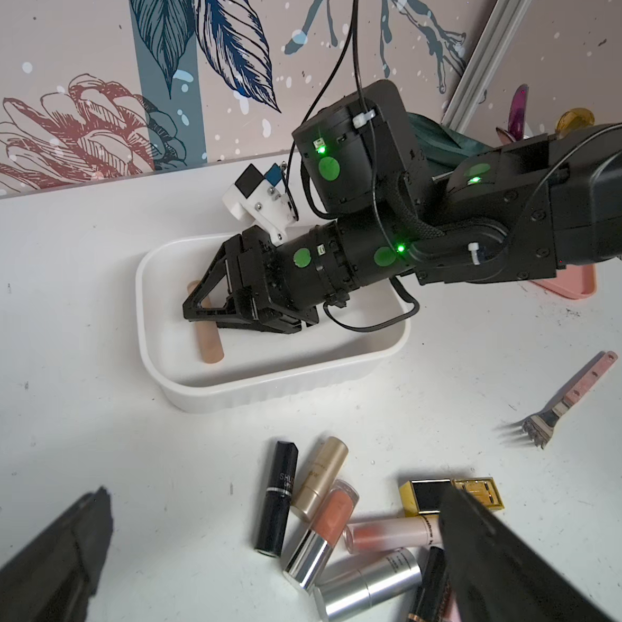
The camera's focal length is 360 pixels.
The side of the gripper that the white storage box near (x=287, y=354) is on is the right.
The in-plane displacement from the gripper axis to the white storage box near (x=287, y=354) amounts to 1.2 centimeters right and 12.2 centimeters down.
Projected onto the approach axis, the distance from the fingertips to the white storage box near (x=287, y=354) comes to 24.5 centimeters.
